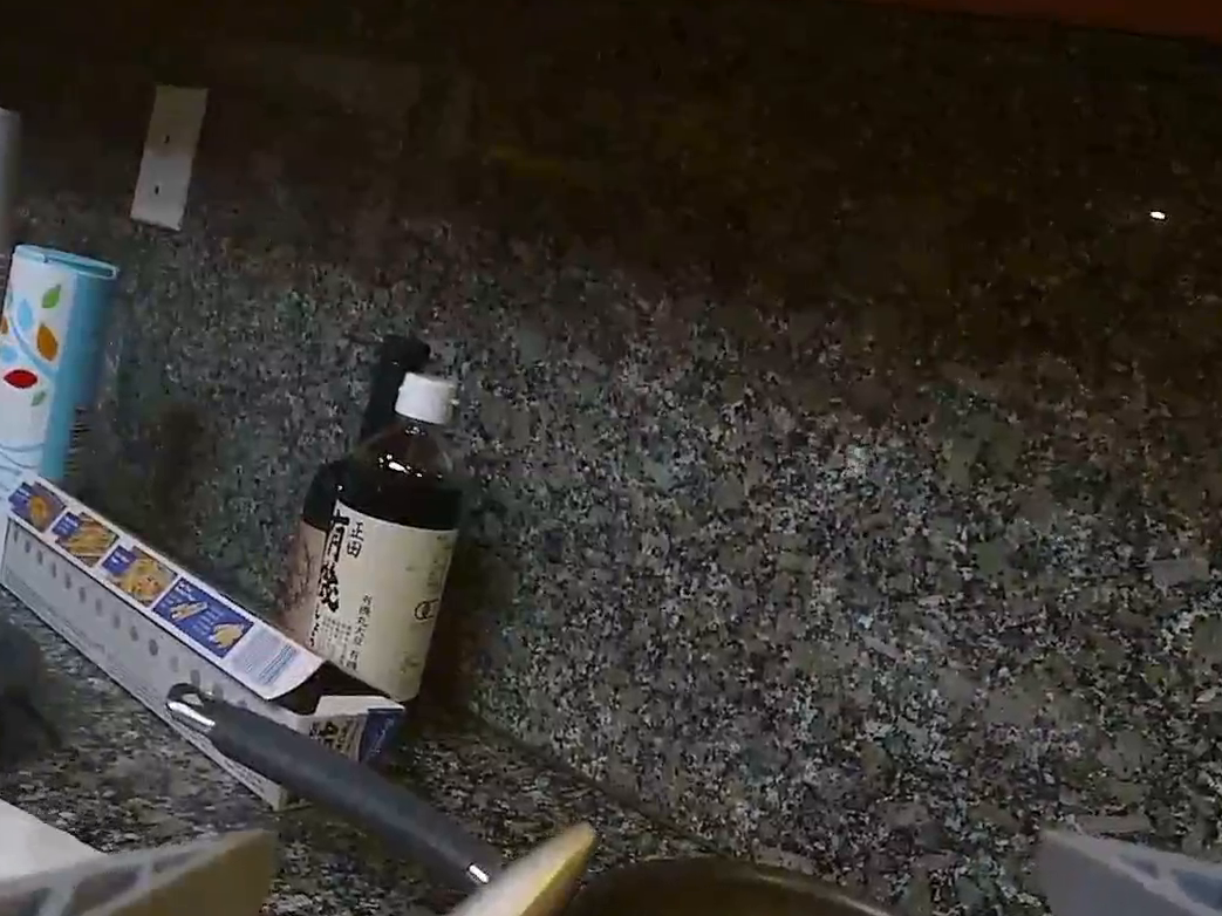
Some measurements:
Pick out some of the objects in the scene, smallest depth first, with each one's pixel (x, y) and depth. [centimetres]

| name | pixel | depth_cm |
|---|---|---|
| cardboard wrap box | [152, 624] | 57.4 |
| dark soy sauce bottle | [388, 548] | 60.1 |

